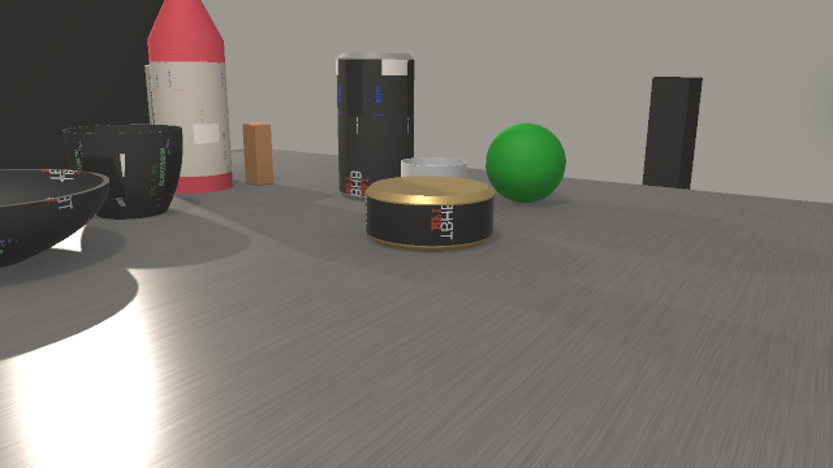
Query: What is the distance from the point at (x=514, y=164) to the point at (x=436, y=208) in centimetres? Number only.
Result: 14.9
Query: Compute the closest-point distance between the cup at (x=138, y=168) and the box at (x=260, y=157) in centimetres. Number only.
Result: 9.9
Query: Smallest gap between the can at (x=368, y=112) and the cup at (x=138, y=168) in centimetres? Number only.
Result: 12.7
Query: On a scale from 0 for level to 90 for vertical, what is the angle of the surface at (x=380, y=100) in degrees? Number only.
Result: 90
